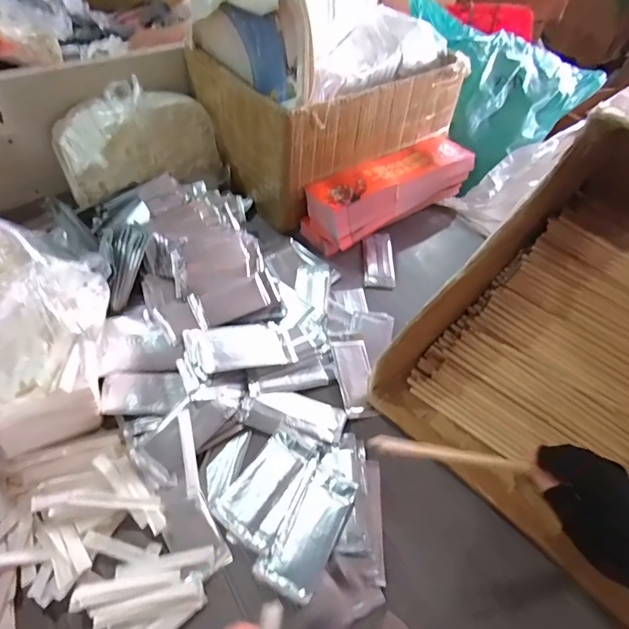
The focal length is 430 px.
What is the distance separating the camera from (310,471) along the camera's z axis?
0.471 meters

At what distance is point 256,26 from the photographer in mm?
588

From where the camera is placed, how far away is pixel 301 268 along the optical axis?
0.657m

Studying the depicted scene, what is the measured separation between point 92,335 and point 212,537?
9.63 inches

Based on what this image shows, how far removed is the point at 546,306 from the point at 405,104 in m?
0.409

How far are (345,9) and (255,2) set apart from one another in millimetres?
231

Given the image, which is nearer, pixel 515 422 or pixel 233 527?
pixel 233 527

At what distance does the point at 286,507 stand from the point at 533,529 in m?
0.260

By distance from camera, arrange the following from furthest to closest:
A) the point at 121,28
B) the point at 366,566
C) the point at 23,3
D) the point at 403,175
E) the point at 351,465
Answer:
the point at 121,28 → the point at 23,3 → the point at 403,175 → the point at 351,465 → the point at 366,566

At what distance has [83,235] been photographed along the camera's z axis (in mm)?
597

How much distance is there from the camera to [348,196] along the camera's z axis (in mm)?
674

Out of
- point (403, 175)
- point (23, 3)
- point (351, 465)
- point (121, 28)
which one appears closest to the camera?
point (351, 465)

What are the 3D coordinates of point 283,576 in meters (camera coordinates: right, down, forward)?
(-0.030, 0.252, 0.410)

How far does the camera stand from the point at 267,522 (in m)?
0.443

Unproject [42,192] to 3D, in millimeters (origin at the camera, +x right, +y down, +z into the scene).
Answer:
(-467, -210, 732)

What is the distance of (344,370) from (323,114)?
1.203 ft

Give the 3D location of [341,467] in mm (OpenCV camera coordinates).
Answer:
(30, 172, 478)

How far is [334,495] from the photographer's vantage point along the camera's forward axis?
1.500 feet

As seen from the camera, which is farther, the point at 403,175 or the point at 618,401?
the point at 403,175

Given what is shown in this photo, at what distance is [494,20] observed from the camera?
1554 mm

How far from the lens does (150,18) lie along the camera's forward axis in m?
1.265

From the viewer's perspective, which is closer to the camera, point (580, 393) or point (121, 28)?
point (580, 393)

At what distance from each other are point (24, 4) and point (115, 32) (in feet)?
0.800
